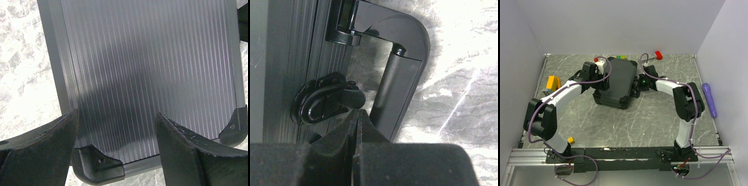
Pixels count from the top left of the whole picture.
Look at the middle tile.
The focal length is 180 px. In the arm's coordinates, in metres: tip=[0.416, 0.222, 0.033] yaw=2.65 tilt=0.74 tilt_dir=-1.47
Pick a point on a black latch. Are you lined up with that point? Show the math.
Black latch: at (325, 99)
Where the gripper would land if lowered vertically: (370, 103)
Error right in the image ≈ -0.007 m
Error up in the image ≈ 0.019 m
Image right, in the arm's axes = (cos(yaw), sin(yaw)) = (cos(2.65), sin(2.65)) = (-0.882, 0.472)
Image up, in the arm's axes = (-sin(yaw), cos(yaw)) = (-0.472, -0.882)
Move = error right · image right + error up · image up = -0.007 · (-0.882, 0.472) + 0.019 · (-0.472, -0.882) = (-0.003, -0.020) m
Goal = tip + move = (0.416, 0.222) + (-0.003, -0.020) = (0.413, 0.202) m
Length of the move = √((-0.003)² + (-0.020)²) = 0.02022 m
Lined up (within 0.02 m)? 0.02022 ≥ 0.02, so no
